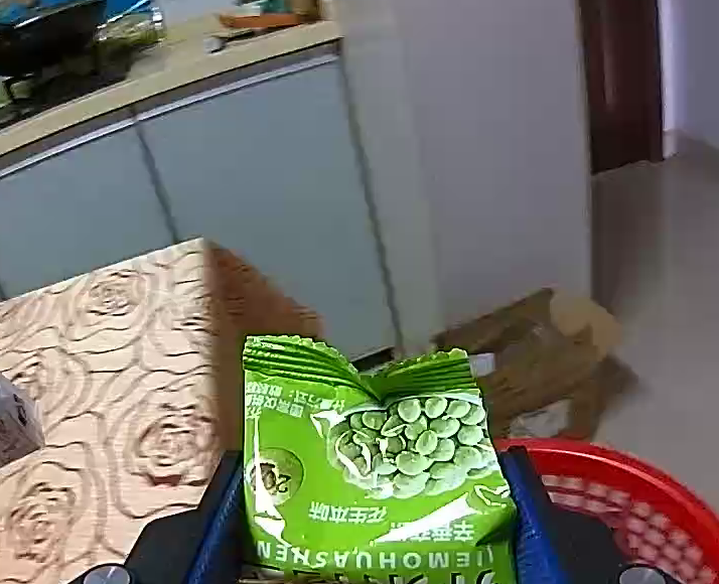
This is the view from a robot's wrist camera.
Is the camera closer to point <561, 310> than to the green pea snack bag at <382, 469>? No
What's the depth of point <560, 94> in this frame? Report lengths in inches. The camera is 36.9in from point <560, 94>.
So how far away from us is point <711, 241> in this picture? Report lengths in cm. I'd estimate 159.0cm.
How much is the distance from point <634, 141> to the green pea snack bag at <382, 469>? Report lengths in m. It's about 2.321m.
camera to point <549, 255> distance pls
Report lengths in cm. 108.3cm, roughly.
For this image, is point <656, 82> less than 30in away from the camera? No
